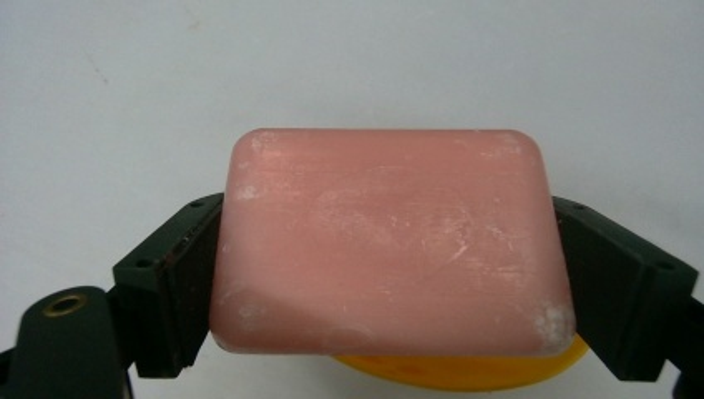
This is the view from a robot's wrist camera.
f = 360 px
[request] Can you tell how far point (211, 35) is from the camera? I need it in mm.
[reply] Looking through the camera, point (211, 35) is about 247 mm away.
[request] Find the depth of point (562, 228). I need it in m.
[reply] The estimated depth of point (562, 228) from the camera is 0.084 m.
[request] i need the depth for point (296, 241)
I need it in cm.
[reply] Along the camera's viewing axis, point (296, 241) is 7.5 cm out.
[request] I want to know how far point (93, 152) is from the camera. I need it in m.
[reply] The distance between the lens and point (93, 152) is 0.221 m.
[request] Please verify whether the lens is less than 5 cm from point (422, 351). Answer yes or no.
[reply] No.
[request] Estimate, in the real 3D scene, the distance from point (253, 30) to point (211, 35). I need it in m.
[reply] A string stretched from point (253, 30) to point (211, 35) would measure 0.030 m.
